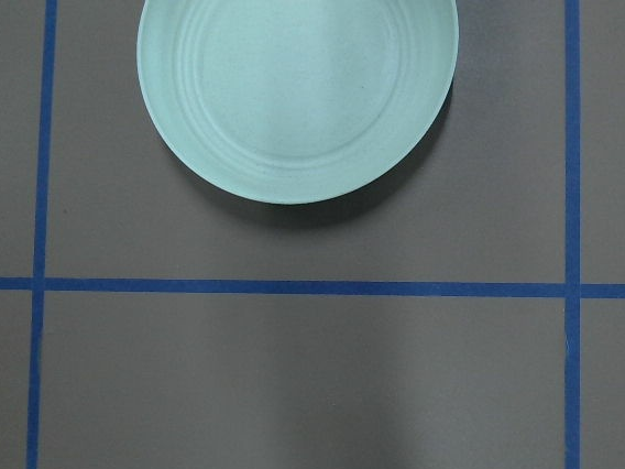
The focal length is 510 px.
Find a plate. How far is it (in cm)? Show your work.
Position in the image: (289, 101)
Edges: (145, 101), (442, 101)
Apparent size = 442 - 145 = 297 px
True size ≈ 21.1 cm
Depth = focal length * true size / apparent size = 510 * 21.1 / 297 = 36.2 cm
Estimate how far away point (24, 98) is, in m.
0.411
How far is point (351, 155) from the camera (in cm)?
36.8
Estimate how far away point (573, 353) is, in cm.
35.9
